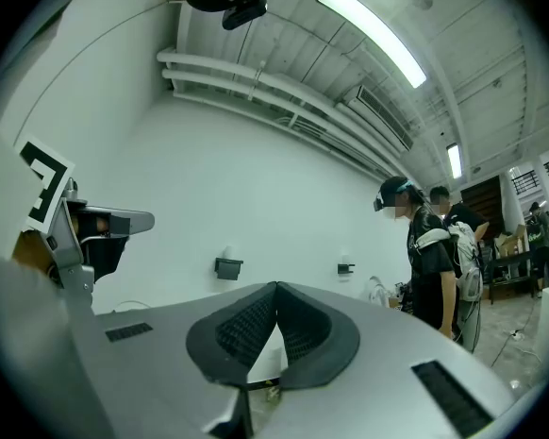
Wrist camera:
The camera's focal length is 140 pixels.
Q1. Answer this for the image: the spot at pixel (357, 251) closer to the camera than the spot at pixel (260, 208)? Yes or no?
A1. No.

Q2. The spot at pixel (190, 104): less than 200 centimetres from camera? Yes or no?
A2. Yes.

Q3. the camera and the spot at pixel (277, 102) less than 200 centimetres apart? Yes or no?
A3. Yes.

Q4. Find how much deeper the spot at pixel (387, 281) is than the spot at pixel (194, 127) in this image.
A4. 49.1 centimetres.

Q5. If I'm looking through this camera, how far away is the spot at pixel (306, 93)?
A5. 101.2 centimetres.

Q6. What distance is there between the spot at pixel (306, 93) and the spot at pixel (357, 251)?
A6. 169.6 centimetres.

